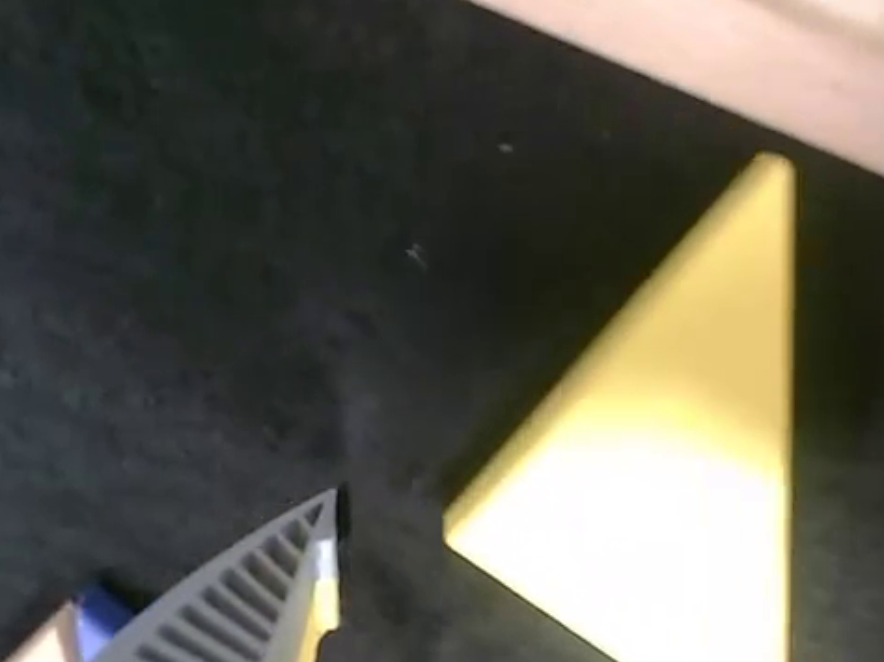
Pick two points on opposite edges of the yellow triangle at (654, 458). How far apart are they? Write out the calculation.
Physical span ≈ 4.1 cm
Opposite edges: (494, 456), (790, 460)
Span in pixels = √((790 − 494)² + (460 − 456)²) = 296 px
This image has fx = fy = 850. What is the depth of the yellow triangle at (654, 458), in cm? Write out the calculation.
Distance = focal length × physical span ÷ span in pixels = 850 × 4.1 ÷ 296 = 11.8 cm
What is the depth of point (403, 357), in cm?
12.0
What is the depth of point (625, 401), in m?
0.117
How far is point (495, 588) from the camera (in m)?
0.135
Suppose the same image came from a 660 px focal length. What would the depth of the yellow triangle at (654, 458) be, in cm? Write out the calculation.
Distance = focal length × physical span ÷ span in pixels = 660 × 4.1 ÷ 296 = 9.1 cm
